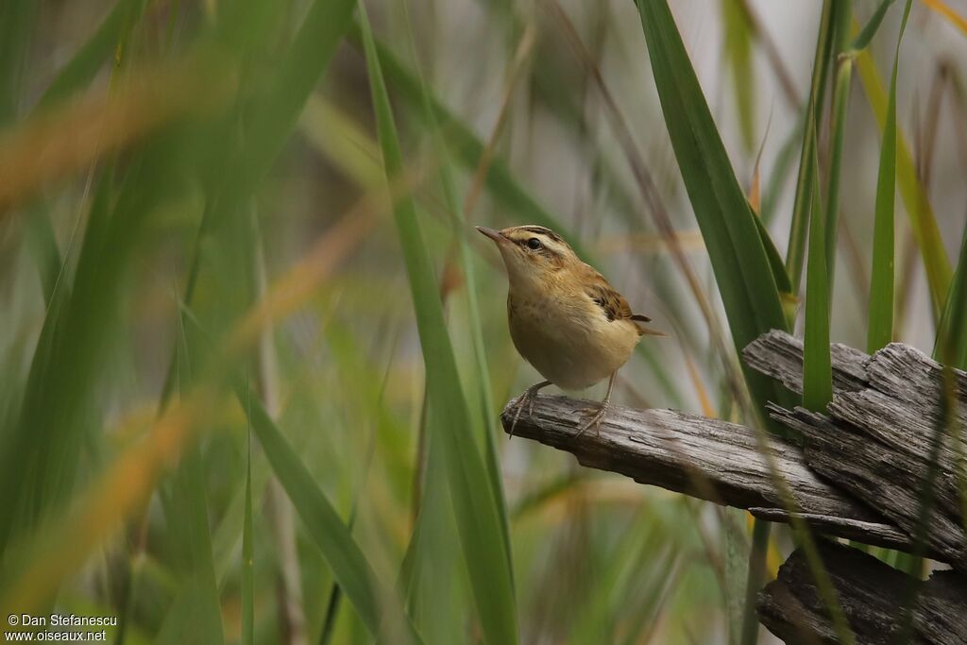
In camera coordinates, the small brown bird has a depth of 56.0 cm.
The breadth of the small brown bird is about 4.6 cm.
